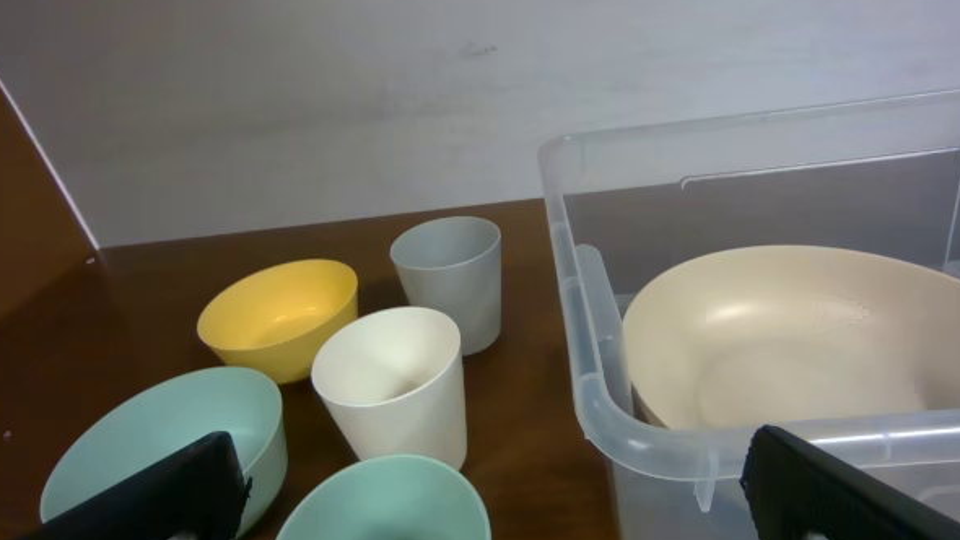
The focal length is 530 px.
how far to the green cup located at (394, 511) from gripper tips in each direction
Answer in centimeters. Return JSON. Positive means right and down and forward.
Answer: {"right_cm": -4.2, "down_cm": 11.0, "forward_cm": 7.9}
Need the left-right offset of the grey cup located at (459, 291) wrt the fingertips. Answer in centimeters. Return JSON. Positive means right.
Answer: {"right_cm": -2.6}
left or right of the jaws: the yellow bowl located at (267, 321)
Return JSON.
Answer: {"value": "left"}
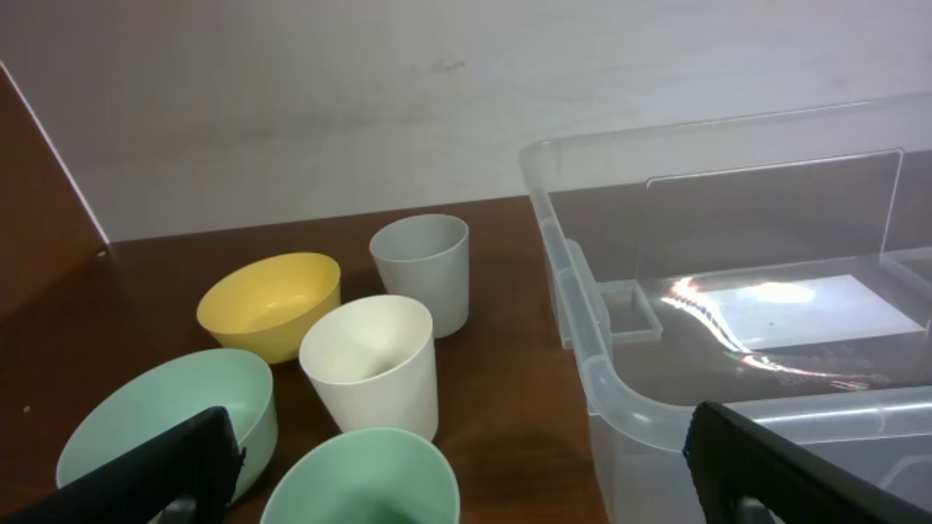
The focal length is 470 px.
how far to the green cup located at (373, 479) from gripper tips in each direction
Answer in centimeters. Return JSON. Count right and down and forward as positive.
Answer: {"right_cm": -4.2, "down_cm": 11.1, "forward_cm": 7.9}
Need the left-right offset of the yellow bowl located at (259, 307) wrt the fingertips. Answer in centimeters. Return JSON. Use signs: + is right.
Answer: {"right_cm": -19.6}
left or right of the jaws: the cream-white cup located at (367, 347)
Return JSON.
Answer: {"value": "left"}
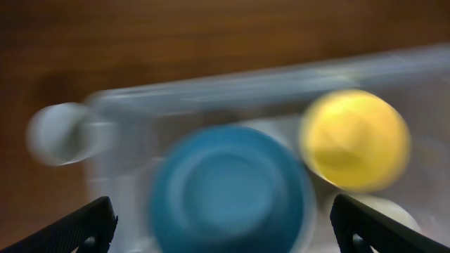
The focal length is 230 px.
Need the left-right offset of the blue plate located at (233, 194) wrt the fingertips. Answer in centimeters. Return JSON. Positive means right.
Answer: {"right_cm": 1.2}
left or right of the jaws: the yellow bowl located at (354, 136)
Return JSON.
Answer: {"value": "right"}
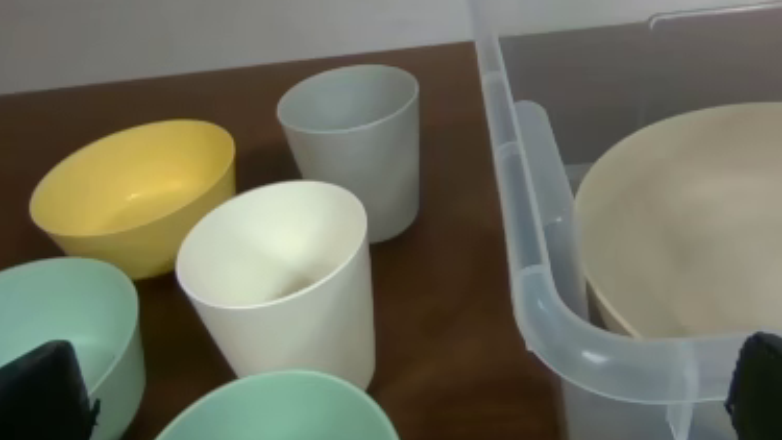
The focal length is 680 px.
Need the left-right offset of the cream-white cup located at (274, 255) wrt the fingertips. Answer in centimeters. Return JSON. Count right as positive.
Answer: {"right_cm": -6.5}
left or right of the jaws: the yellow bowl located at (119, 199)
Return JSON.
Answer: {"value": "left"}
